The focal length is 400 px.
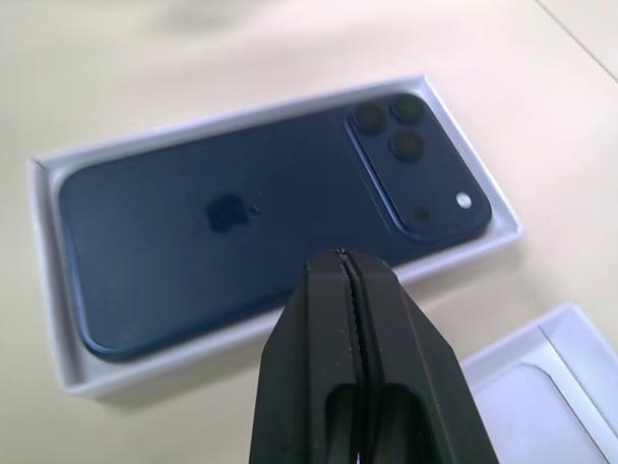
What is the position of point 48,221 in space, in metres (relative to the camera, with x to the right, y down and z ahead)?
(-0.101, -0.004, 0.152)

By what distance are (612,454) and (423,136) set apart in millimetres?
144

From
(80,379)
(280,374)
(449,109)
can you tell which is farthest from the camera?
(449,109)

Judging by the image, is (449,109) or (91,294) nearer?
(91,294)

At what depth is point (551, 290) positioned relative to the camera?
0.542ft

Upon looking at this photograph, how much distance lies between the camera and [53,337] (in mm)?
136

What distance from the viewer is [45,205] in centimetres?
15.6

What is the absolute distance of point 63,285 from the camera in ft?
0.463

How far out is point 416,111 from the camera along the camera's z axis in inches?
7.80

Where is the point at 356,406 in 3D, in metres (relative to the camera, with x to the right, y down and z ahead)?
(0.007, 0.026, 0.060)

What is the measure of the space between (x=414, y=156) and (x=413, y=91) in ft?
0.150

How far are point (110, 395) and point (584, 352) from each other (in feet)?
0.575

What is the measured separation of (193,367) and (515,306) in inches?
4.97

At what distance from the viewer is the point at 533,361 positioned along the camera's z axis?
5.98 inches

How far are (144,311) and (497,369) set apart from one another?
0.131 metres

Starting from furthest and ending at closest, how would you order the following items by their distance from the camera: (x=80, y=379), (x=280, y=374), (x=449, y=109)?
1. (x=449, y=109)
2. (x=80, y=379)
3. (x=280, y=374)

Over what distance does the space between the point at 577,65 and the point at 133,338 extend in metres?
0.276

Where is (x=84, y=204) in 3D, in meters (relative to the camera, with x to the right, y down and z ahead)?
(-0.088, -0.011, 0.156)

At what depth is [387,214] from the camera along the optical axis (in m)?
0.170

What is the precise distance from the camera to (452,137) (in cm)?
19.7

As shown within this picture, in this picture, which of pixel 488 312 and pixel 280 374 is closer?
pixel 280 374

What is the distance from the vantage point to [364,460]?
0.062 metres
